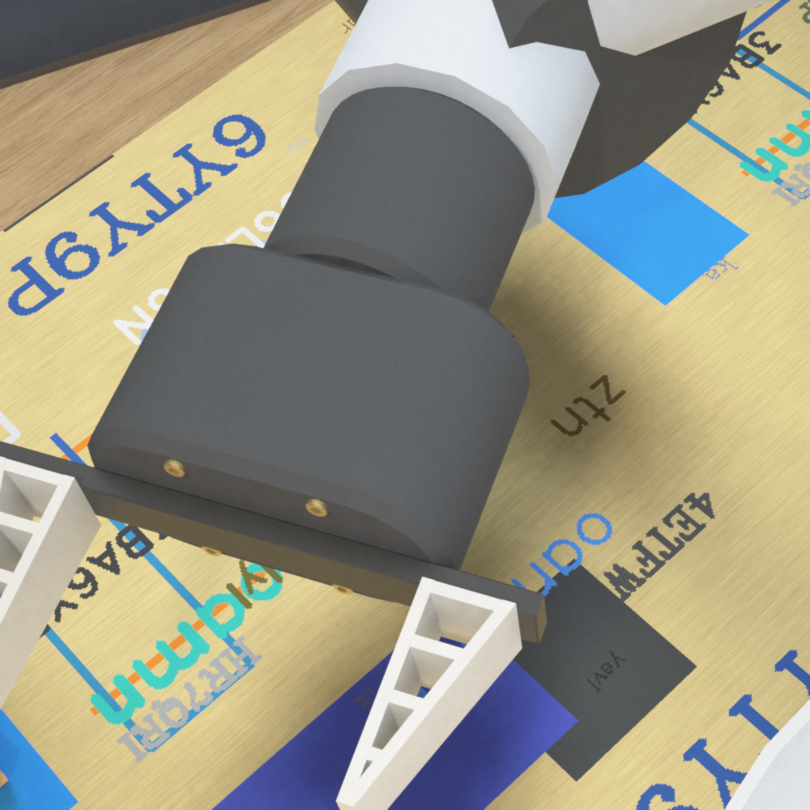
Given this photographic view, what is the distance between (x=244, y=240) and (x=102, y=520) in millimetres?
113

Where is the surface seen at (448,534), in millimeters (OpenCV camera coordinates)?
(9, 28, 348)

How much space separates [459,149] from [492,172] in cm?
1.0

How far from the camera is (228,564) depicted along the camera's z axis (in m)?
0.48

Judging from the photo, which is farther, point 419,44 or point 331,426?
point 419,44

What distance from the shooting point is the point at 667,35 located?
0.41 meters

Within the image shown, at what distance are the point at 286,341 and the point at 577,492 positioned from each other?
0.500ft

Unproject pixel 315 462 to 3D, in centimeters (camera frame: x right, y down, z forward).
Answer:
(-1.9, 1.2, 34.4)

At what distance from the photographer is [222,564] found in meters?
0.48

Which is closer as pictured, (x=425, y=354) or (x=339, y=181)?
(x=425, y=354)

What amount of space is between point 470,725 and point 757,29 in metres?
0.28

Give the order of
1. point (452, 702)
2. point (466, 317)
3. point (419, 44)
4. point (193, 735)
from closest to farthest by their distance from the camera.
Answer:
point (452, 702)
point (466, 317)
point (419, 44)
point (193, 735)

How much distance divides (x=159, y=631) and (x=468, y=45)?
0.19m

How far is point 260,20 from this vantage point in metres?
1.86

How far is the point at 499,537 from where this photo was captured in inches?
18.94

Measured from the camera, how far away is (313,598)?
0.47 meters

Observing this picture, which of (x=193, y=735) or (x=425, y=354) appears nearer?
(x=425, y=354)

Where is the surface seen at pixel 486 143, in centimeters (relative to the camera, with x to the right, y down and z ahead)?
(2.0, -6.3, 39.3)

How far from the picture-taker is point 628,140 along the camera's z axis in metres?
0.46

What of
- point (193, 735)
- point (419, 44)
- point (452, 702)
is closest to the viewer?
point (452, 702)

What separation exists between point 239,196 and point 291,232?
18.8 cm

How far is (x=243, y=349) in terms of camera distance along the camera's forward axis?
36.3 cm

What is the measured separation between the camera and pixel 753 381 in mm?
503
